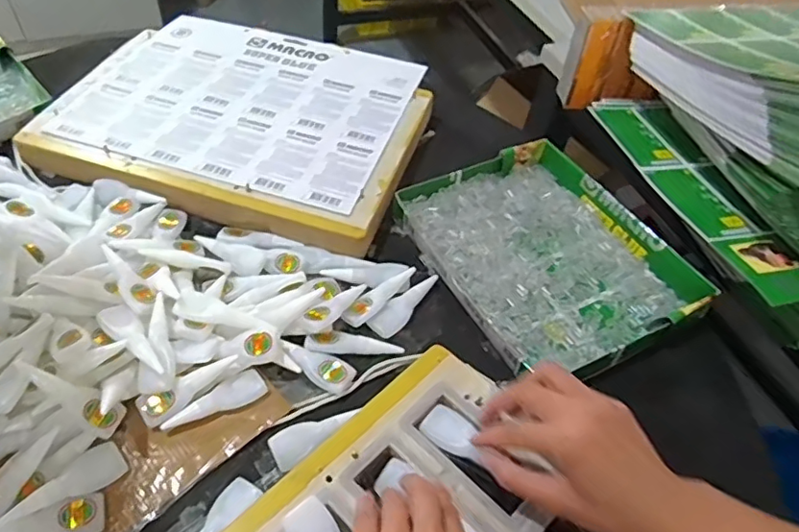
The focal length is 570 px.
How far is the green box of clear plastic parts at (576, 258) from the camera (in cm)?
57.6
